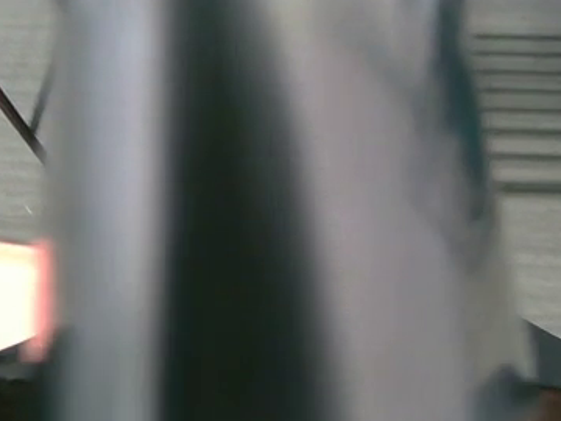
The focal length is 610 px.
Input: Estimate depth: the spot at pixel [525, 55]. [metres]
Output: 0.341
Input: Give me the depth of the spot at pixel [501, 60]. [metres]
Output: 0.342
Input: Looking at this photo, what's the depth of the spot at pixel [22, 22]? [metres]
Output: 0.397
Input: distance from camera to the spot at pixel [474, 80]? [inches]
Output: 12.9
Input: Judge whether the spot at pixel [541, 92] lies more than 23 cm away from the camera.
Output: yes
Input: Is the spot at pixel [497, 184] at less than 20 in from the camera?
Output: yes
